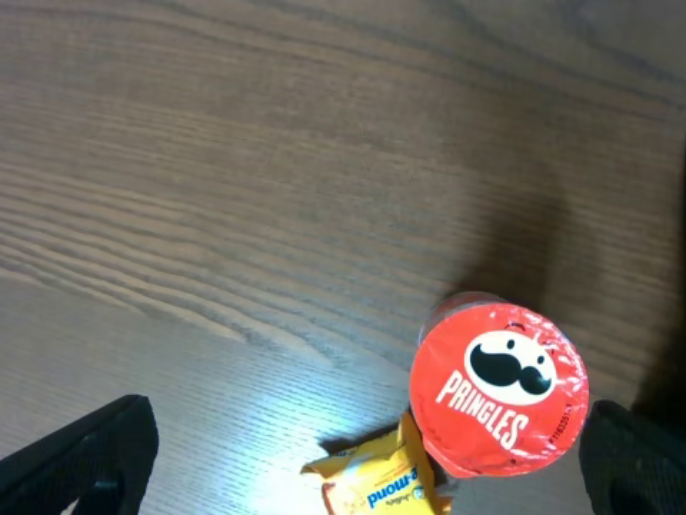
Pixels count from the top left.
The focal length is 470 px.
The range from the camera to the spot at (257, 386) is 12.1in.
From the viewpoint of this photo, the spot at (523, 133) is 11.0in away.
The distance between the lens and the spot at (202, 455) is 12.3in.
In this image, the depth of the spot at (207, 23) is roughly 12.7in.
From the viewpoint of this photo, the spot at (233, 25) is 12.6in away.
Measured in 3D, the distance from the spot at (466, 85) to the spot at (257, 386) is 9.3in.
